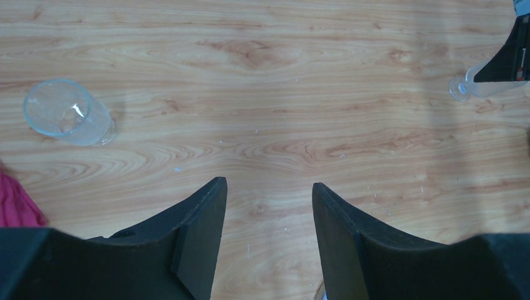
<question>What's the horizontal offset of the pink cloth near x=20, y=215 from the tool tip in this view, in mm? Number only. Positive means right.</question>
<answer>-337</answer>
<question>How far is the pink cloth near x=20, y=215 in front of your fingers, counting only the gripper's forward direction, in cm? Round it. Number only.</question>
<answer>8</answer>
